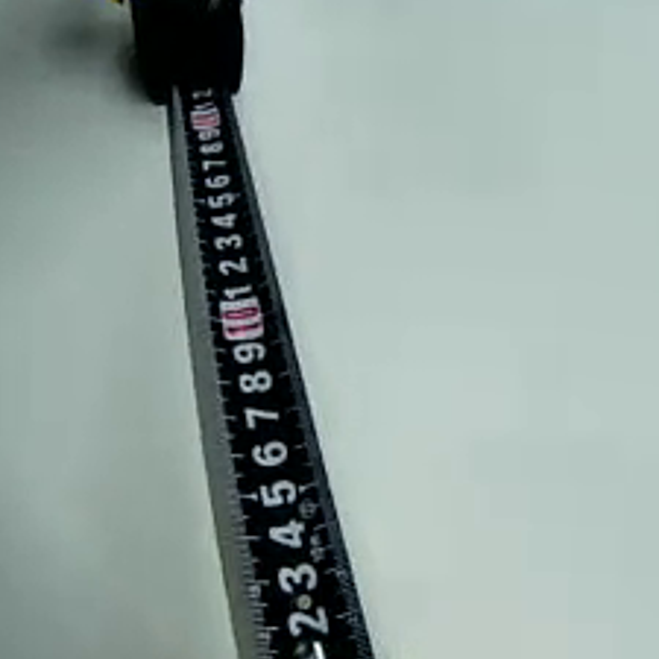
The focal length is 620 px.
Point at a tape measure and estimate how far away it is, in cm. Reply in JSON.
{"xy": [276, 522], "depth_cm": 13.7}
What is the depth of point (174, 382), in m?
0.169
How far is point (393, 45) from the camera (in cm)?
26.6
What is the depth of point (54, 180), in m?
0.212
